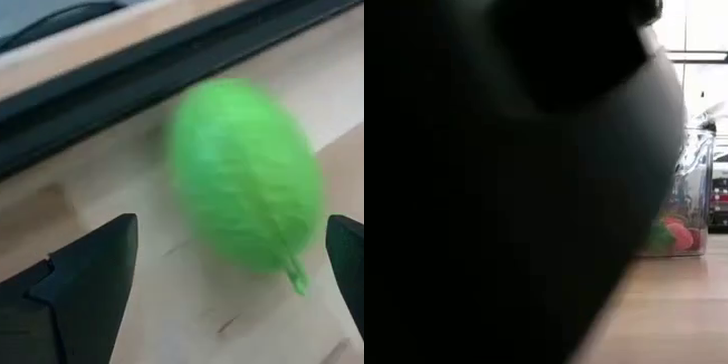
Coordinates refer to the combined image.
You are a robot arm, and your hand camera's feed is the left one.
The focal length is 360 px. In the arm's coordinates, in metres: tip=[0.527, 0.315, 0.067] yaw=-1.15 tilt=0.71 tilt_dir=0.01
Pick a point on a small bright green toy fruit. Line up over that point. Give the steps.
Small bright green toy fruit: at (245, 174)
Spot straight below the gripper: (233, 229)
Error right in the picture ≈ 0.001 m
Error up in the picture ≈ 0.015 m
Picture right, in the arm's axes = (cos(yaw), sin(yaw)) = (cos(-1.15), sin(-1.15)) = (0.408, -0.913)
Picture up, in the arm's axes = (-sin(yaw), cos(yaw)) = (0.913, 0.408)
Move = error right · picture right + error up · picture up = 0.001 · (0.408, -0.913) + 0.015 · (0.913, 0.408) = (0.014, 0.005) m
Target = tip + move = (0.527, 0.315) + (0.014, 0.005) = (0.541, 0.320) m
Length of the move = √(0.014² + 0.005²) = 0.015 m
Already lined up (within 0.02 m)? 0.015 < 0.02, so yes
